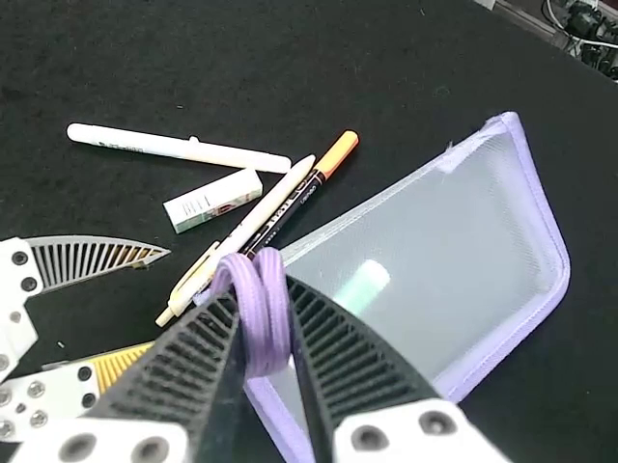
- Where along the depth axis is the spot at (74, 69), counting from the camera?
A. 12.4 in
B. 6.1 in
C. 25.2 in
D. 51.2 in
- A
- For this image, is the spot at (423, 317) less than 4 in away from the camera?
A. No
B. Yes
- A
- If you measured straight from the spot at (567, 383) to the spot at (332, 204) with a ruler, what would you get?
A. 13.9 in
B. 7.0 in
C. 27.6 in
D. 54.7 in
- B
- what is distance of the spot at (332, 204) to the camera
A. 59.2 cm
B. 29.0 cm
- B
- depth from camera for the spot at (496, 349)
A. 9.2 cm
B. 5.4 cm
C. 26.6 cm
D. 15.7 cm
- C
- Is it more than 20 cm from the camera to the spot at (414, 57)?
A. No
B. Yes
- B
